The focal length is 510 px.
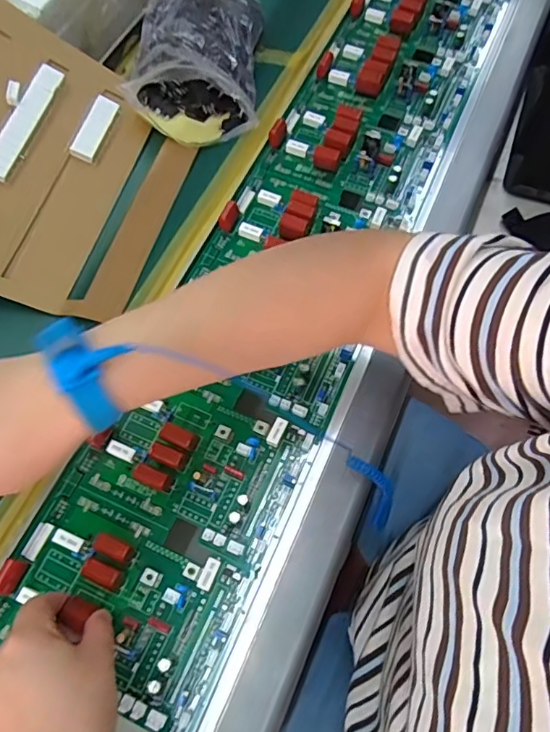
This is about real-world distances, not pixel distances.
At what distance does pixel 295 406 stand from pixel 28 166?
349 millimetres

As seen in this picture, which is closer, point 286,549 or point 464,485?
point 464,485

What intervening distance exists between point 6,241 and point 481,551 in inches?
18.15

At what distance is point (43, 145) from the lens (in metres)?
0.514

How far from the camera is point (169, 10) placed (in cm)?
55.2

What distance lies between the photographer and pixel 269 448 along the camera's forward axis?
1.365 feet

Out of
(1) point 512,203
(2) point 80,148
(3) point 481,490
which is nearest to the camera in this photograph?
(3) point 481,490

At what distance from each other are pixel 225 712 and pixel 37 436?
215 millimetres

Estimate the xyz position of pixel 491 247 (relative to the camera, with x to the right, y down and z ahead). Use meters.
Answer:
(0.126, -0.069, 0.303)

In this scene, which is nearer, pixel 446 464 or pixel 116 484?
pixel 116 484

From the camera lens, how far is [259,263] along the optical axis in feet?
1.039

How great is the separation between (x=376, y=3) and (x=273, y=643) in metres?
0.713

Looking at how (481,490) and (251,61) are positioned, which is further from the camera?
(251,61)

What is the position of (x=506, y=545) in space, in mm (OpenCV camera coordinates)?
(115, 90, 253)

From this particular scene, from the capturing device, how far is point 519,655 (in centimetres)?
22.2

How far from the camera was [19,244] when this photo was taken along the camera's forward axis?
0.478 metres

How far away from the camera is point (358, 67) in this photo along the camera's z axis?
0.598m

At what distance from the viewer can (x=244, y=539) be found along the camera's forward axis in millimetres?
384

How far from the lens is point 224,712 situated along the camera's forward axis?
32.2 cm

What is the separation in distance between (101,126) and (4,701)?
50.2 centimetres

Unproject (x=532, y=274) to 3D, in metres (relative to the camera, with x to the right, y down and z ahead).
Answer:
(0.138, -0.049, 0.279)

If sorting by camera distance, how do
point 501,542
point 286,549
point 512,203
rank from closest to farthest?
point 501,542, point 286,549, point 512,203

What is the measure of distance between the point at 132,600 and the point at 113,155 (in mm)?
416
